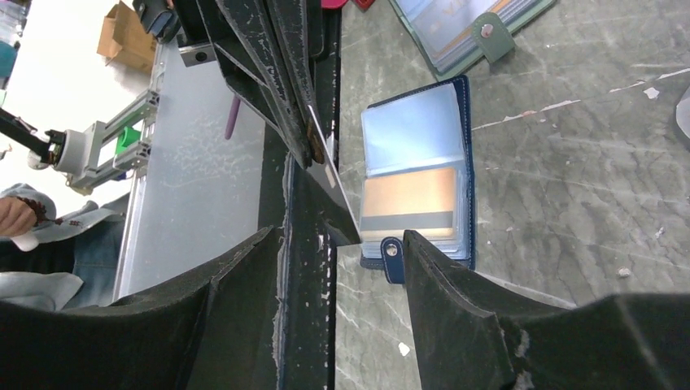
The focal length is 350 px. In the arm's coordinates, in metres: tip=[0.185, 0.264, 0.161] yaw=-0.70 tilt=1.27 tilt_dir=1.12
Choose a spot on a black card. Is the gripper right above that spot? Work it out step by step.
Black card: pixel (335, 194)
Going straight down, the gripper lands at: (472, 267)
Offset right in the image ≈ -0.007 m
Offset up in the image ≈ 0.022 m
Image right, in the arm's axes = (cos(yaw), sin(yaw)) = (cos(-0.70), sin(-0.70)) = (0.765, -0.644)
Image up, in the arm's axes = (-sin(yaw), cos(yaw)) = (0.644, 0.765)
Move = offset right × image right + offset up × image up = -0.007 × (0.765, -0.644) + 0.022 × (0.644, 0.765) = (0.009, 0.021) m
Goal = tip + move = (0.185, 0.264) + (0.009, 0.021) = (0.194, 0.285) m
Length of the move = √(0.009² + 0.021²) = 0.023 m
Lined up (within 0.02 m)? 0.023 ≥ 0.02, so no
